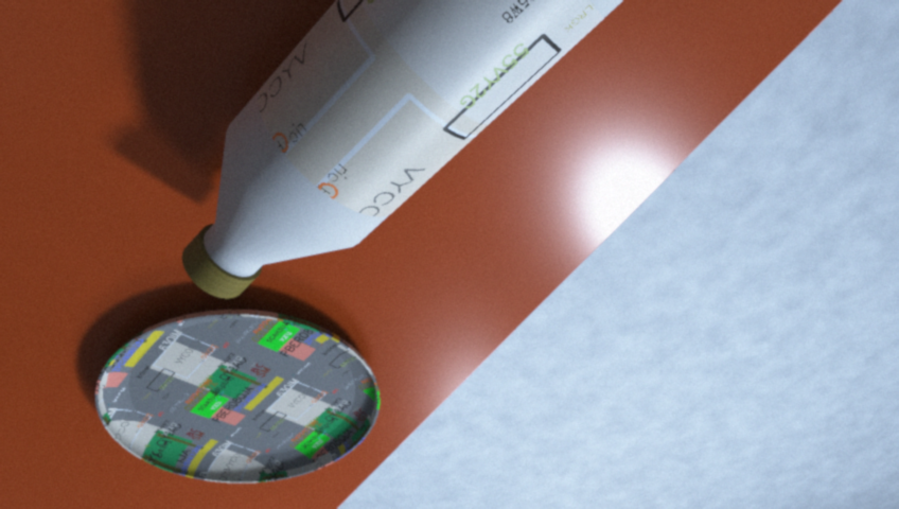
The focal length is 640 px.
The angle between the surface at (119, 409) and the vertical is 64°.
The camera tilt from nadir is 41°.
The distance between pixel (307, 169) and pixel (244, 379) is 19.6cm.
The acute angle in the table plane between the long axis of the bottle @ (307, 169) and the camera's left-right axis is 44°.
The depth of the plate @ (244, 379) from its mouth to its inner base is 1.1cm.
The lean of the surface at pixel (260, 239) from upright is 61°.
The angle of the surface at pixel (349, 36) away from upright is 33°.
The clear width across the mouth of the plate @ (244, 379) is 15.3cm.
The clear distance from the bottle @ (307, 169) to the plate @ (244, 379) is 4.1cm.
